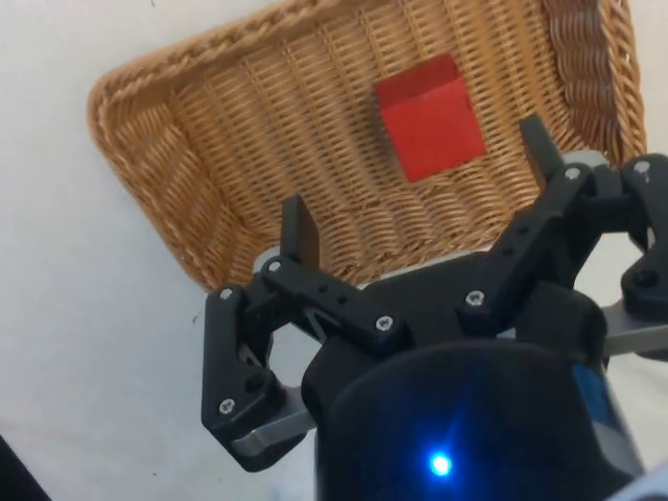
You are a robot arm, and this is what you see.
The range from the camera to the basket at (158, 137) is 405mm.
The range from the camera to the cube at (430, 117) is 357mm.
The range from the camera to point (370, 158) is 433mm.
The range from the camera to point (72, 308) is 522mm.
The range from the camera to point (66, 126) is 432mm.
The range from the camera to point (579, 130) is 415mm.
